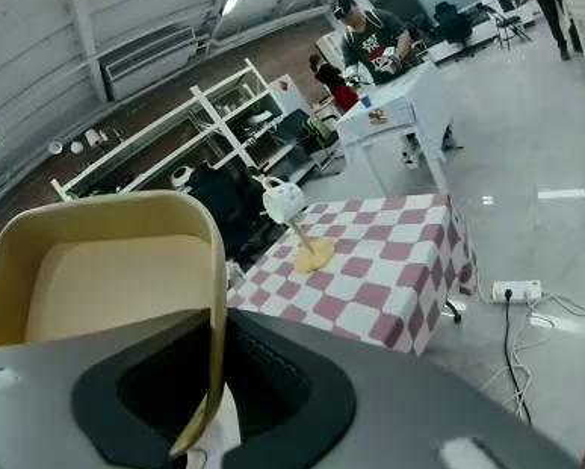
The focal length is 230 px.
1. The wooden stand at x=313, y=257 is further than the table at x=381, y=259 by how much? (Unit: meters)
0.15 m
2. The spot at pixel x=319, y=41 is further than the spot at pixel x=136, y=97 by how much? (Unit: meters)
1.70 m
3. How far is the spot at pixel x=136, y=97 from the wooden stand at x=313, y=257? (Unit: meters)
3.27 m
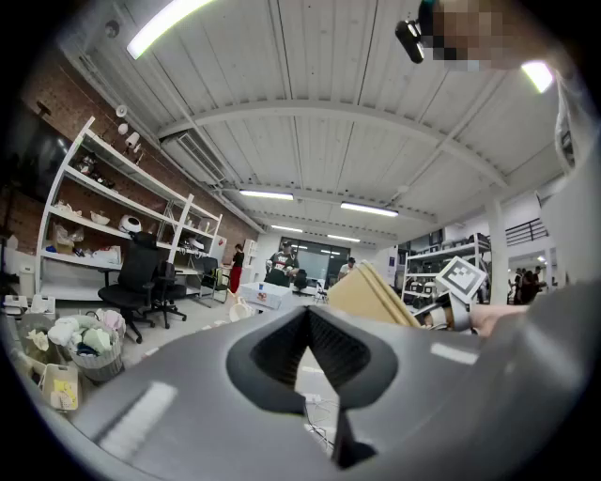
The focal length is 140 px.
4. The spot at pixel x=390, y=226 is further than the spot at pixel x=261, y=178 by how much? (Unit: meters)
1.14 m
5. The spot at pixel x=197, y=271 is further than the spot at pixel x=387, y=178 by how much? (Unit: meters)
0.42 m
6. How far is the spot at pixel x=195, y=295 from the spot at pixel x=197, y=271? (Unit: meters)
0.66 m
